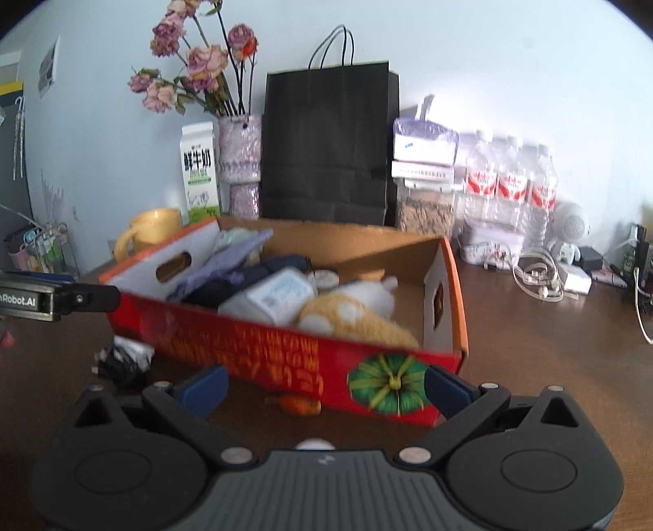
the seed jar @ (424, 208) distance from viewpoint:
475 mm
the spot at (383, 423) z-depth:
202 mm
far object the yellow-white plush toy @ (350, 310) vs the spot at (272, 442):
the yellow-white plush toy @ (350, 310)
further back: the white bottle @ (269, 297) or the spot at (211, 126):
the spot at (211, 126)
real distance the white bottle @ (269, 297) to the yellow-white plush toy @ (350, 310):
62 mm
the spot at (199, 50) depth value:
378 mm
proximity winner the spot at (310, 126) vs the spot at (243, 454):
the spot at (243, 454)
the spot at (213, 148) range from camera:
549 mm
